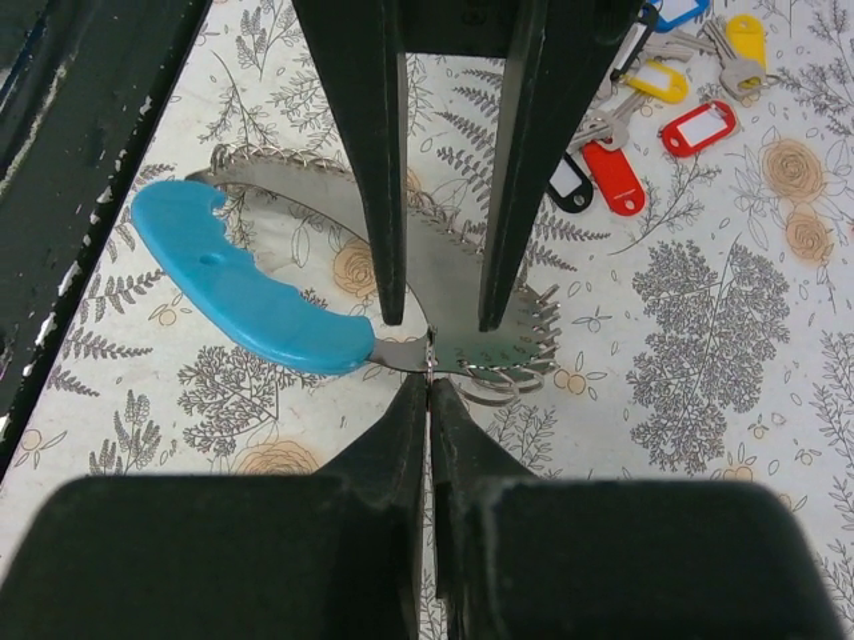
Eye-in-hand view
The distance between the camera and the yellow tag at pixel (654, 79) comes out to 11.6 inches.
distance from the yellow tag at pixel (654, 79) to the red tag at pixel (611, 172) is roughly 2.7 inches
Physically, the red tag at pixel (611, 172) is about 1.8 inches in length.
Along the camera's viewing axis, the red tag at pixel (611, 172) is 10.9 inches out.
